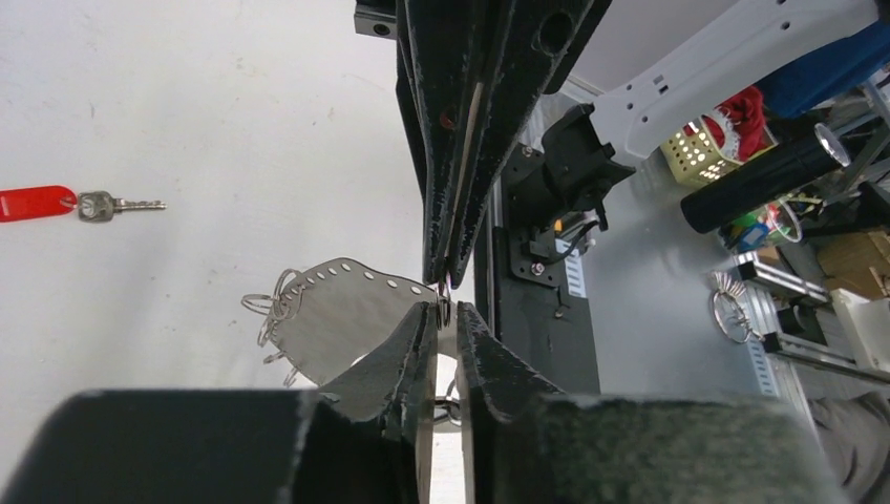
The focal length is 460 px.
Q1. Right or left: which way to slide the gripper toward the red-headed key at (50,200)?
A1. left

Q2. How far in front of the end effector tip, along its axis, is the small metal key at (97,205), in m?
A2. about 0.151m

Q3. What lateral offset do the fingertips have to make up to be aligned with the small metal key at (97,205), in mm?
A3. 253mm to the left

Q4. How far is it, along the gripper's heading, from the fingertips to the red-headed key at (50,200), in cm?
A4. about 14.4cm

